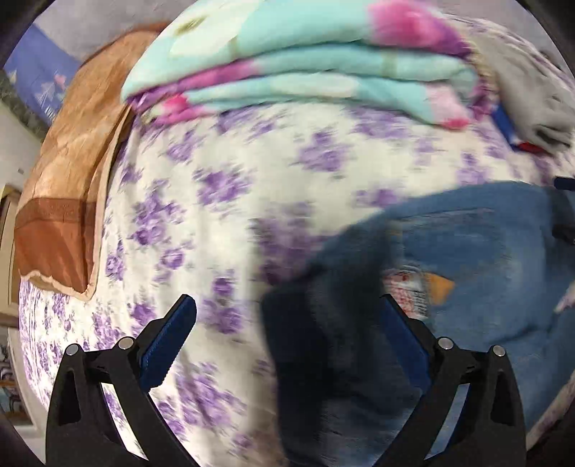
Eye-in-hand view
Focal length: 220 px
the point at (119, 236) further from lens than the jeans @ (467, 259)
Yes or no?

Yes

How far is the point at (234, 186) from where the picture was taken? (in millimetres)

181 mm

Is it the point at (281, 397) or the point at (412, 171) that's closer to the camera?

The point at (281, 397)

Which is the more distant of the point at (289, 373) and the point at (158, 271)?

The point at (158, 271)

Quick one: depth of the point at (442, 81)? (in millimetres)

138 mm

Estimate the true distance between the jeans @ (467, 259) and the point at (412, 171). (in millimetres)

88 mm

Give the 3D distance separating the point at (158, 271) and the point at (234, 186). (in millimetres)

100 mm

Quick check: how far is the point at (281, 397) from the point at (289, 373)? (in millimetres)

22 mm

